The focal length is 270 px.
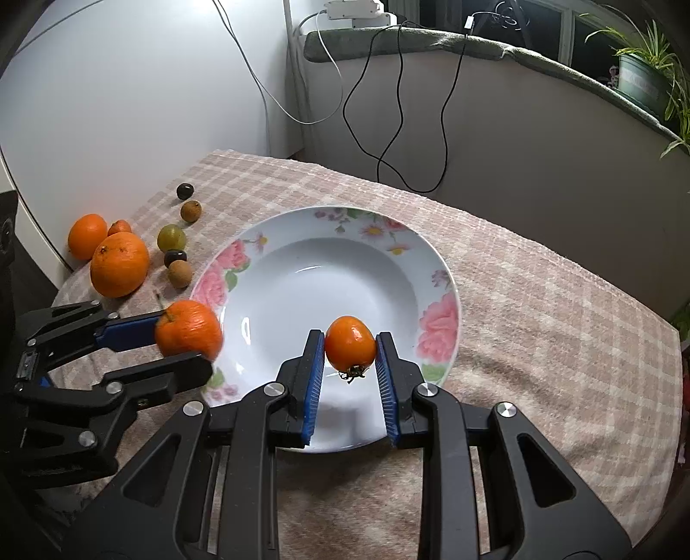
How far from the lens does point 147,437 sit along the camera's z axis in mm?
119

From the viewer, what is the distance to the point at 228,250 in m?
0.19

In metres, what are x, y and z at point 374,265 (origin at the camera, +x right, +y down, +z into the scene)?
(0.020, -0.005, 0.194)

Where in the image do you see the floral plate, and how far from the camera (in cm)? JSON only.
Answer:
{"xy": [435, 276], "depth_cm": 16.6}

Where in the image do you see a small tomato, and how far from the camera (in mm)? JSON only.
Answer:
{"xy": [350, 348], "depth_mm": 107}

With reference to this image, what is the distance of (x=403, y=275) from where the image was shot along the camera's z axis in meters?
0.18

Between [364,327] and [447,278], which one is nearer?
[364,327]

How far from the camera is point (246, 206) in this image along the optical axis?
0.925 feet

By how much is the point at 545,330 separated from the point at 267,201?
30.0 cm

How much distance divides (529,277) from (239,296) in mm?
241

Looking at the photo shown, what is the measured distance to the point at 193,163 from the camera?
1.355 ft

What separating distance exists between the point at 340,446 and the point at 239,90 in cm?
59.2

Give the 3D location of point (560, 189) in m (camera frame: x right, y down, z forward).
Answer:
(0.406, -0.158, 0.364)

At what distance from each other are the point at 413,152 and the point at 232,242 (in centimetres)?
44.0

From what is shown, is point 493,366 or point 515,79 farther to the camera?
point 515,79

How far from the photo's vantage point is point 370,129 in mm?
501

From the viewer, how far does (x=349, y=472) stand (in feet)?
0.38

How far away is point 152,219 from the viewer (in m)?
0.29

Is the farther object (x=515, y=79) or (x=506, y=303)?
(x=515, y=79)
